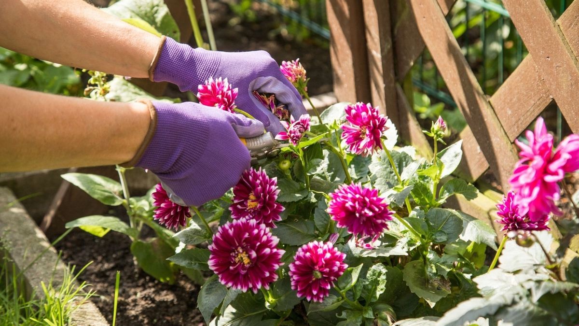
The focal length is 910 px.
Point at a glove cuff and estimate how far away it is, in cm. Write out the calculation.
Pixel: (183, 64)
Edges: (151, 63), (218, 66)
Apparent size = sqrt((218 - 151)^2 + (66 - 63)^2) = 67 px
Physical size: about 8.0 cm
Depth = focal length * physical size / apparent size = 910 * 8.0 / 67 = 108.7 cm
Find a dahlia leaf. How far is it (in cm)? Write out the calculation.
Pixel: (103, 225)
Edges: (67, 222), (136, 230)
Apparent size = sqrt((136 - 67)^2 + (230 - 222)^2) = 69 px
Physical size: about 9.1 cm
Depth = focal length * physical size / apparent size = 910 * 9.1 / 69 = 120.0 cm
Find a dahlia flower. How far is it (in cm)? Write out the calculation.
Pixel: (245, 255)
Edges: (217, 231), (274, 281)
Apparent size = sqrt((274 - 217)^2 + (281 - 231)^2) = 76 px
Physical size: about 7.4 cm
Depth = focal length * physical size / apparent size = 910 * 7.4 / 76 = 88.6 cm
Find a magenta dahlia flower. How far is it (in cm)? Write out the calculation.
Pixel: (539, 173)
Edges: (534, 220), (542, 120)
Apparent size = sqrt((542 - 534)^2 + (220 - 120)^2) = 100 px
Physical size: about 8.5 cm
Depth = focal length * physical size / apparent size = 910 * 8.5 / 100 = 77.3 cm
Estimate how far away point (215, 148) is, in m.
0.920
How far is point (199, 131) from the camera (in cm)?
91.3
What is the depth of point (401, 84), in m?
1.327
